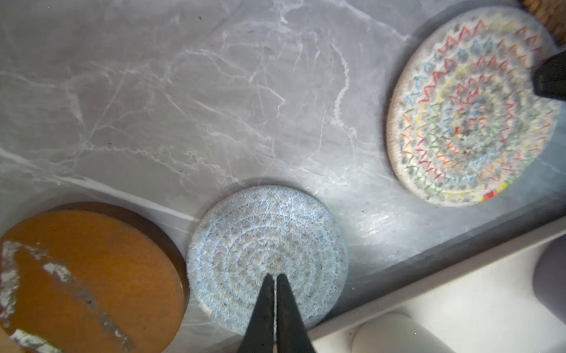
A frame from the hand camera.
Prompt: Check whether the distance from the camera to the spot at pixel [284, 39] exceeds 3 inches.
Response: yes

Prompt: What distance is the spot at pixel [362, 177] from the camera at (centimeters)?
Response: approx. 12.6 centimeters

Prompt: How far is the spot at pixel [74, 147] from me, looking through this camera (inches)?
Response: approx. 4.3 inches

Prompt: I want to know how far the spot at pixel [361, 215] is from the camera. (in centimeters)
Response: approx. 13.2 centimeters

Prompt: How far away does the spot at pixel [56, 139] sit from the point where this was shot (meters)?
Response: approx. 0.108 meters

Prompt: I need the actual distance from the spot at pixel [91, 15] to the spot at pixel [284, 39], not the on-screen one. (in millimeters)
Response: approx. 96 millimeters

